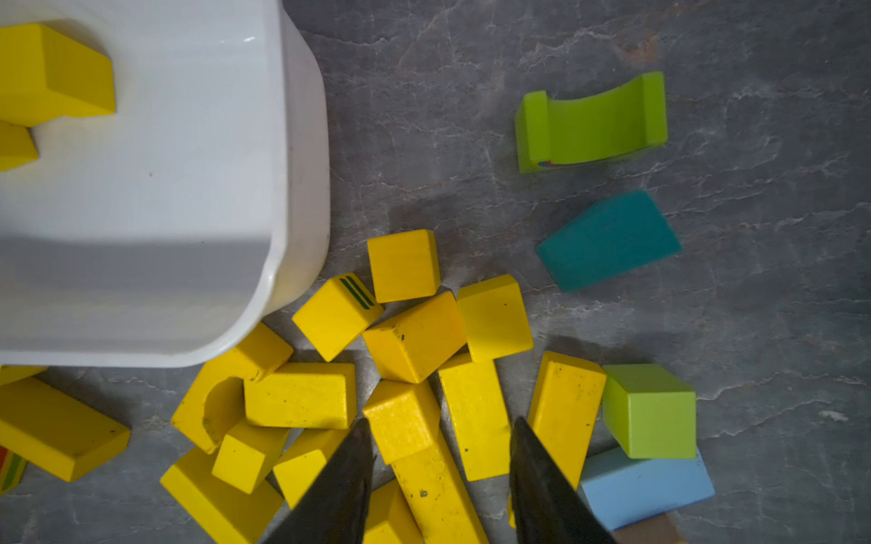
Input: Pushing a blind up over this picture from the bottom, which disappears first: the teal block at <618, 236> or the green block at <648, 401>?
A. the teal block
B. the green block
Output: B
Input: Swiping on a touchscreen showing this image from the yellow block at <340, 310> straight over to the green block at <648, 401>, would the swipe go right or left?
A. left
B. right
Output: B
Input: If this photo were printed on thin paper and viewed through the back against a light, would the green block at <648, 401> appear to the right or left of the yellow block at <340, 310>?
A. left
B. right
Output: A
Input: If the teal block at <618, 236> were slid straight up to the top edge of the photo, would it still be in the right half?
A. yes
B. no
Output: A
